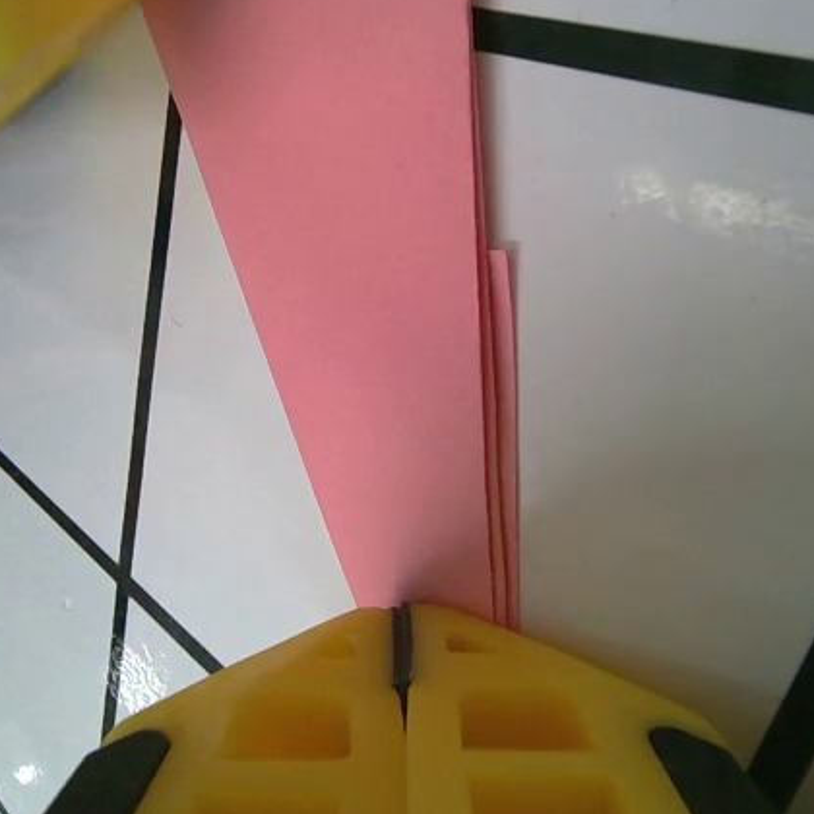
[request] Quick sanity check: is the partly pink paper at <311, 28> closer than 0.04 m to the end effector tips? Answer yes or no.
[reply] No
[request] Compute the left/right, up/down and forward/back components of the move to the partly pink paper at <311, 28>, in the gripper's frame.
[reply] Left 0.012 m / up 0.068 m / forward 0.030 m
